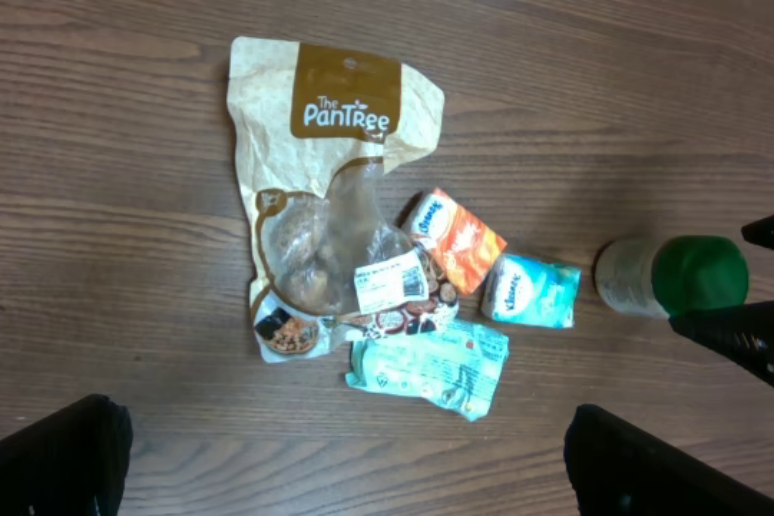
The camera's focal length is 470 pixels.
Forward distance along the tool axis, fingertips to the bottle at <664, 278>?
0.232 metres.
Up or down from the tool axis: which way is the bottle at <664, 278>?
Down.
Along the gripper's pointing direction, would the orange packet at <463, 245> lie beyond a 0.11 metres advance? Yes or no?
Yes.
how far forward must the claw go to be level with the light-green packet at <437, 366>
0.205 metres.
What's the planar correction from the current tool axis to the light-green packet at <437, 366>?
0.071 metres to the right and 0.151 metres down.
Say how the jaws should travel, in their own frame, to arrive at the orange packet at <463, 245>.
0.091 metres to the right, 0.073 metres down and 0.249 metres forward.
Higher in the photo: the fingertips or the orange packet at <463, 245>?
The orange packet at <463, 245>.
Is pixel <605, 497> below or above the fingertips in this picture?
Below.
